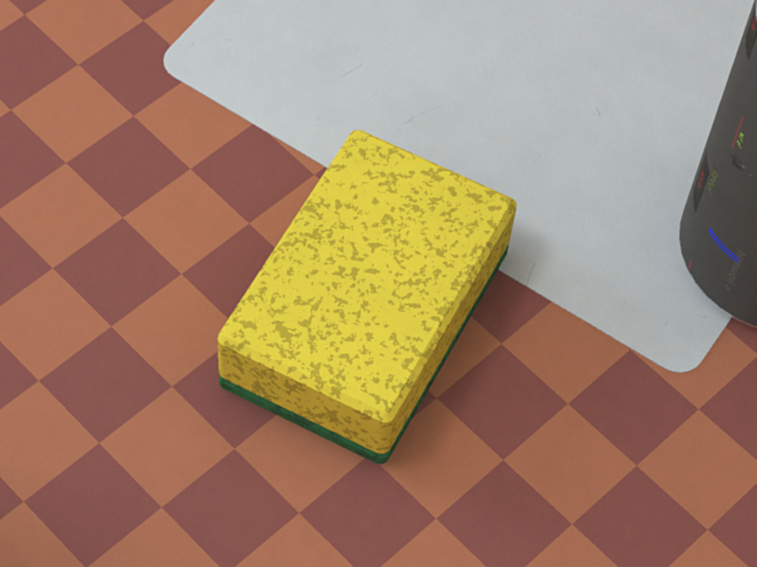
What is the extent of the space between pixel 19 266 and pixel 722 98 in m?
0.223

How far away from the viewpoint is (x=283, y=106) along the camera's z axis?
0.655m

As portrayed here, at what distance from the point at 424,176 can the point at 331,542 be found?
11.7cm

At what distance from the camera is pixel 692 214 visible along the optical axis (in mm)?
612

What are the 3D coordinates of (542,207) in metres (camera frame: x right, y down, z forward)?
(0.053, -0.025, 0.640)

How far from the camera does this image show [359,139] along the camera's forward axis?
0.613 m

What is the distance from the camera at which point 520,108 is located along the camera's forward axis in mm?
660

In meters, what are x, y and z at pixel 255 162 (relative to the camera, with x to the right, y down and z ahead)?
(-0.040, -0.040, 0.643)

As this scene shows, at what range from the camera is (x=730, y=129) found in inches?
22.28

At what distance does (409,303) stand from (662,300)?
91 millimetres

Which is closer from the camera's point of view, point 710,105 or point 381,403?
point 381,403

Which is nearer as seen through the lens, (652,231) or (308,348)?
(308,348)

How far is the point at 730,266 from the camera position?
59.9cm

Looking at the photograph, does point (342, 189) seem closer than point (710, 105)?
Yes

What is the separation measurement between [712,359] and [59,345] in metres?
0.203

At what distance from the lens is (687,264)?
0.623 meters

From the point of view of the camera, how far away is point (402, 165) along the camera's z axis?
0.609m
